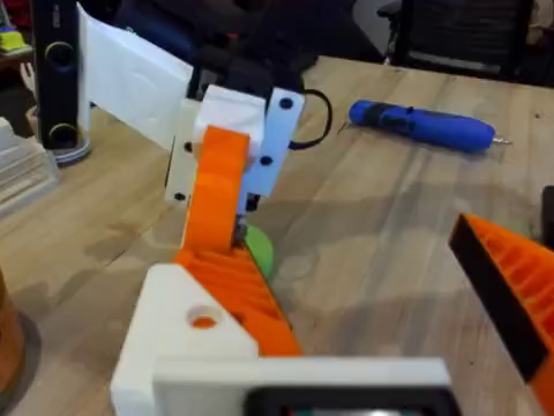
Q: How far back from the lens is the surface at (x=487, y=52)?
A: I'd say 1590 mm.
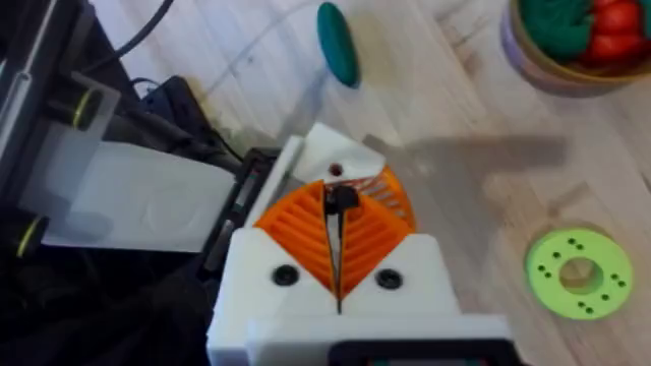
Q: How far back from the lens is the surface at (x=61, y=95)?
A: I'd say 151 mm.
